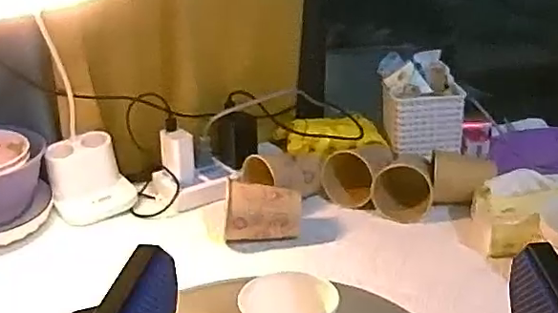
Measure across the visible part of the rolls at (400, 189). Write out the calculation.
Real span ≈ 7.5 cm
Opposite edges: (372, 189), (432, 189)
Span in the image = 432 - 372 = 60 px
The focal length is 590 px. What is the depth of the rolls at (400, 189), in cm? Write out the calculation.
Depth = focal length × real span / span in the image = 590 × 7.5 / 60 = 73.8 cm
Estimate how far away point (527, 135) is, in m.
0.816
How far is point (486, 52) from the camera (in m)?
1.134
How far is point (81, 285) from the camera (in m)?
0.530
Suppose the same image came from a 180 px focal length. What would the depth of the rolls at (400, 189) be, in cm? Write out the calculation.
Depth = focal length × real span / span in the image = 180 × 7.5 / 60 = 22.5 cm
